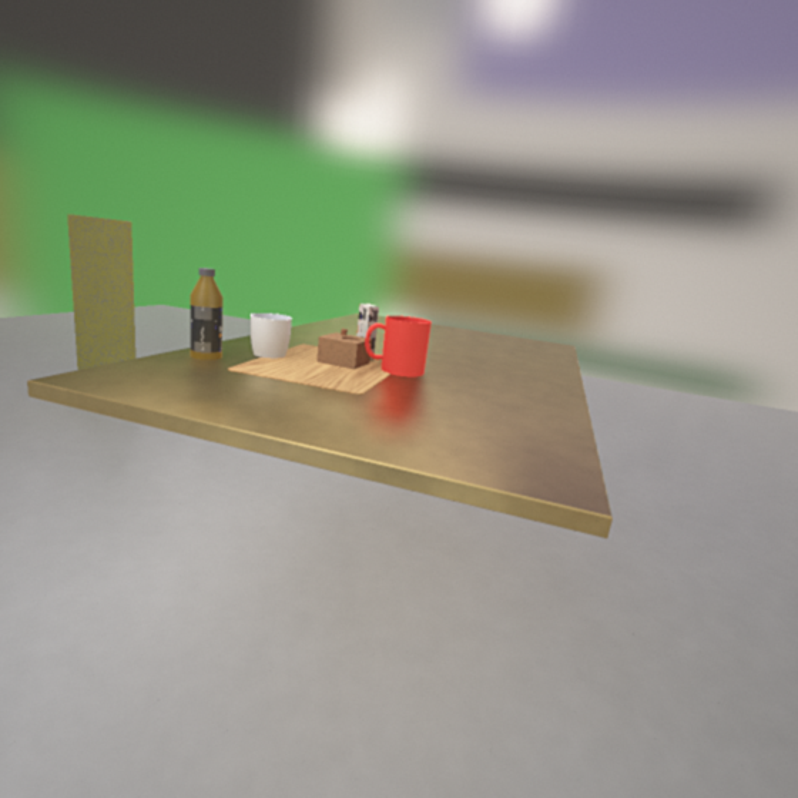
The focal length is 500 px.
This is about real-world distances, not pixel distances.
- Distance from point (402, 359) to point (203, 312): 41.1 centimeters
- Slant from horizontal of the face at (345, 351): 90 degrees
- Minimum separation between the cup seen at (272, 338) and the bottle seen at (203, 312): 6.2 centimeters
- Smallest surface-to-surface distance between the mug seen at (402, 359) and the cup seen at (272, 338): 16.9 centimeters
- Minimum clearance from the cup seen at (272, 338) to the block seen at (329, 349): 6.9 centimeters
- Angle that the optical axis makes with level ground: 16 degrees
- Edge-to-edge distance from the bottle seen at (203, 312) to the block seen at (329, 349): 19.8 centimeters
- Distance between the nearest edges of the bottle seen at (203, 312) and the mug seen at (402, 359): 29.6 centimeters
